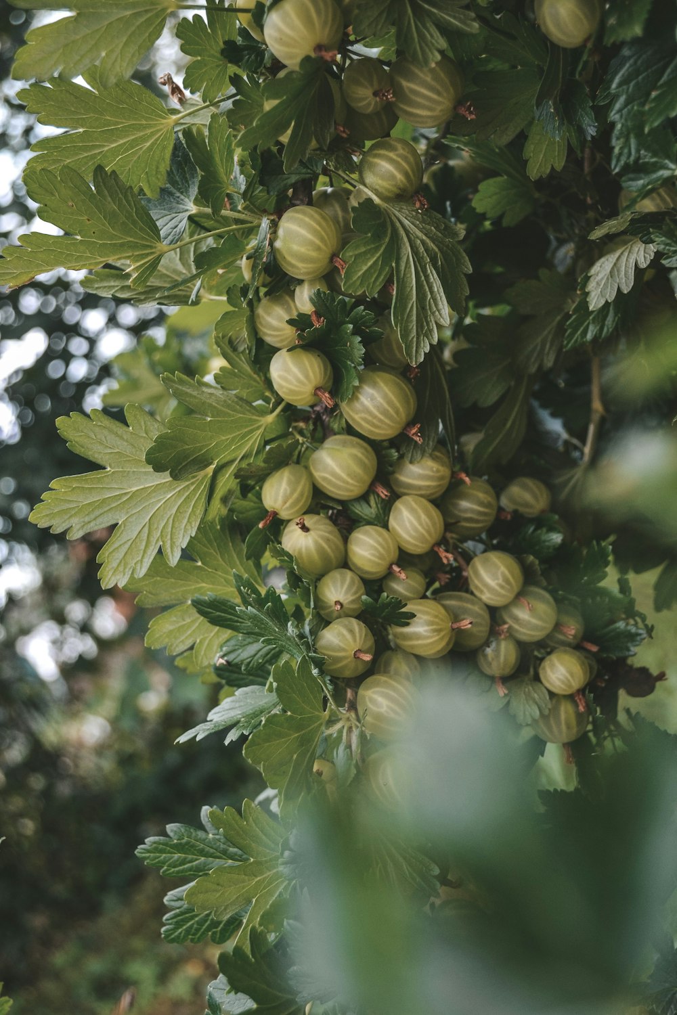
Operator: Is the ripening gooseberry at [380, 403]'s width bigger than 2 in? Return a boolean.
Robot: false
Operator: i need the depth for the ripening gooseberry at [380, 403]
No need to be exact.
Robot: 11 in
